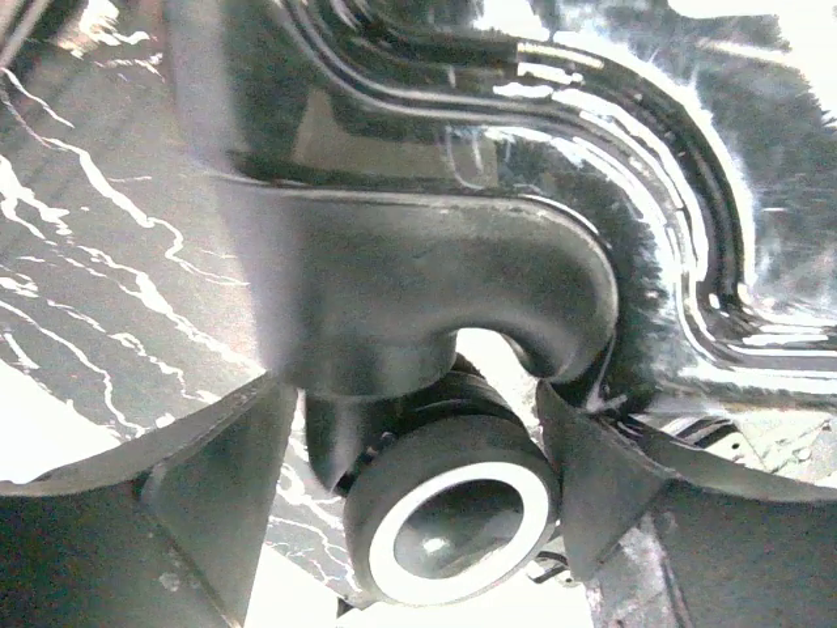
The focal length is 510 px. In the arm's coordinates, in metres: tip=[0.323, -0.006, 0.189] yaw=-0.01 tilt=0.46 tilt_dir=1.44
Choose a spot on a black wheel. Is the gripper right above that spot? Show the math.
Black wheel: pixel (454, 506)
Spot straight below the gripper: (413, 384)
Offset right in the picture ≈ 0.007 m
Offset up in the picture ≈ -0.005 m
Picture right, in the arm's axes = (cos(yaw), sin(yaw)) = (cos(-0.01), sin(-0.01)) = (1.000, -0.010)
Picture up, in the arm's axes = (-sin(yaw), cos(yaw)) = (0.010, 1.000)
Move = offset right · picture right + offset up · picture up = 0.007 · (1.000, -0.010) + (-0.005) · (0.010, 1.000) = (0.007, -0.005) m
Goal = tip + move = (0.323, -0.006) + (0.007, -0.005) = (0.330, -0.011) m
Length of the move = √(0.007² + (-0.005)²) = 0.009 m
Lined up (within 0.02 m)? 0.009 < 0.02, so yes
